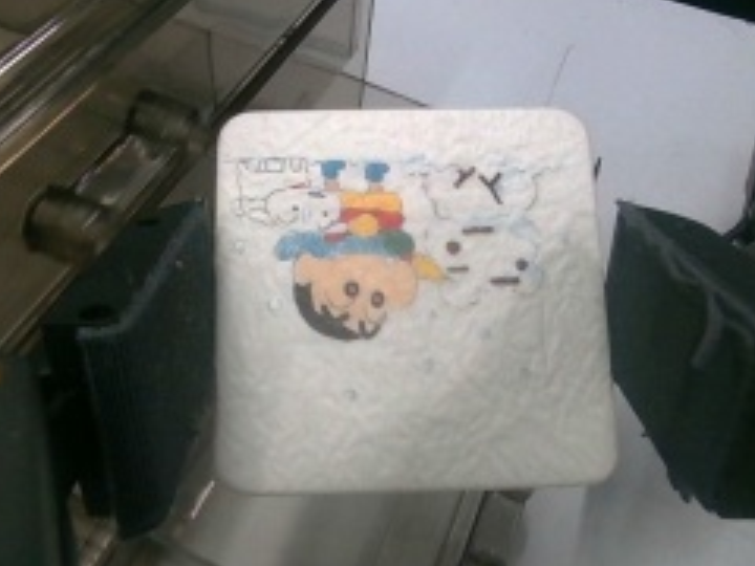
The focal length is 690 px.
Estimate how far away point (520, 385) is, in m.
0.093
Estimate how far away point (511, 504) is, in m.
0.165
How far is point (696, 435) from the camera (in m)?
0.079
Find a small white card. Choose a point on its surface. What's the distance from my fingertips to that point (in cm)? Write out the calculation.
Where the fingertips would meet: at (395, 288), depth ≈ 10.8 cm
Small white card: at (413, 353), depth ≈ 9.4 cm
Forward = object depth - fingertip depth = 9.4 - 10.8 = -1.4 cm
Right of the fingertips ≈ 0.2 cm
Down from the fingertips ≈ 1.0 cm
Straight-line distance = √(forward² + right² + down²) = √((-1.4)² + 0.2² + 1.0²) = 1.7 cm
